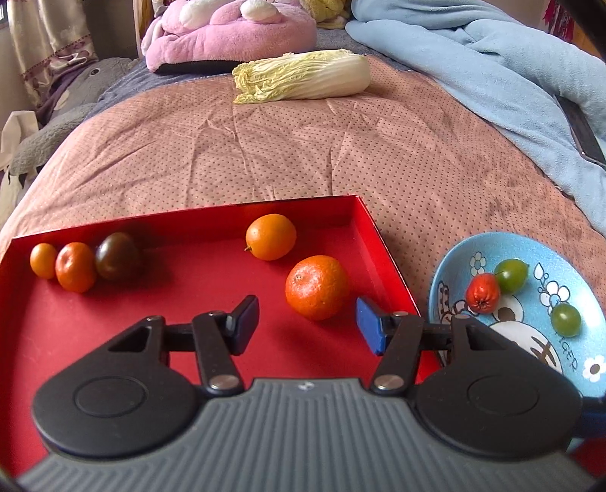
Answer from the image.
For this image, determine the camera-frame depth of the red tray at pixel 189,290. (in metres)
0.184
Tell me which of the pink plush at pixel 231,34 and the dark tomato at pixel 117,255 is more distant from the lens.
pink plush
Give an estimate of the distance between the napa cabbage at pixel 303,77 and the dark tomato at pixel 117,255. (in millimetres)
333
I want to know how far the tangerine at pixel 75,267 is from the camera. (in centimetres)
15.3
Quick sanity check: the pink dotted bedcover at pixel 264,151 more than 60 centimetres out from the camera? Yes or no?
No
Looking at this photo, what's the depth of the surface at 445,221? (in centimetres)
24.3
